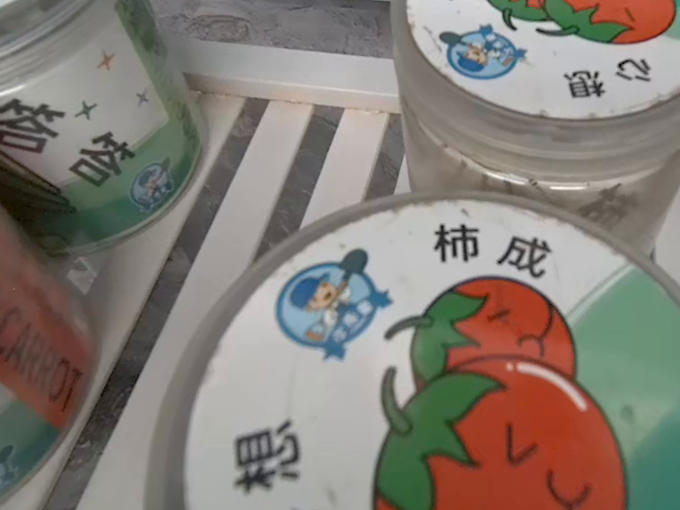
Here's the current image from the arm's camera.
Distance from camera to the point at (324,252): does it exceed 0.1 m? Answer yes or no.
no

Distance of the point at (149,51) from the lens?
0.205 m

Next, the distance between the tomato-lidded jar at pixel (557,45) and the seed container at pixel (468,478).
0.094 m

Does the seed container at pixel (468,478) or the tomato-lidded jar at pixel (557,45) sit farther from the camera?
the tomato-lidded jar

Which lies at a shorter distance from the camera: the point at (107,388) or the point at (224,193)?
the point at (107,388)

which one is more distant the point at (301,128) or the point at (37,20)
the point at (301,128)

